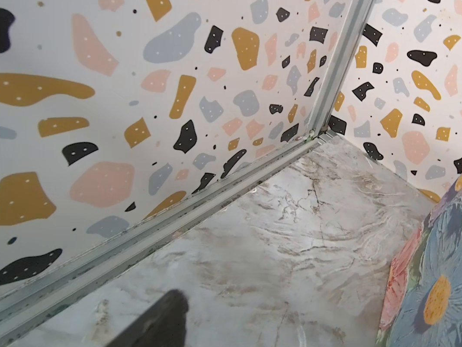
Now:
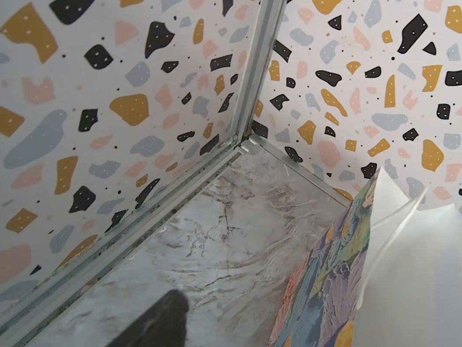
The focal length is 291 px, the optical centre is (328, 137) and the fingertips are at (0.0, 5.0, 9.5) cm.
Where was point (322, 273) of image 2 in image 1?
out of view
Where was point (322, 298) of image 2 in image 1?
out of view
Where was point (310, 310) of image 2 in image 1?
out of view
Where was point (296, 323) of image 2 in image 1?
[450, 260]
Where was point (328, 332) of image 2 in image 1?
out of view
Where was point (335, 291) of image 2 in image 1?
out of view
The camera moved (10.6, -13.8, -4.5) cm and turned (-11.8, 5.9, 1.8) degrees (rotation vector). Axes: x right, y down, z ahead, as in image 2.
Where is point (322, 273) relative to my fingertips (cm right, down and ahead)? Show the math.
Match in image 1: out of view, so can't triangulate
Depth by eye ≈ 29.3 cm
Right of the camera ≈ -0.6 cm
Down from the camera ≈ 12.8 cm
Offset = (right, down, depth) - fingertips = (-0.6, 12.8, 29.3) - (0.0, 5.0, 9.5) = (-0.6, 7.8, 19.8) cm
If I closed now, would that point be between the fingertips? no
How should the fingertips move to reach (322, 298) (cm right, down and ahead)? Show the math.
Match in image 1: out of view, so can't triangulate
Depth by eye ≈ 25.8 cm
Right of the camera ≈ -0.6 cm
Down from the camera ≈ 13.3 cm
Offset = (right, down, depth) - fingertips = (-0.6, 13.3, 25.8) - (0.0, 5.0, 9.5) = (-0.6, 8.3, 16.3) cm
If I closed now, would that point be between the fingertips? no
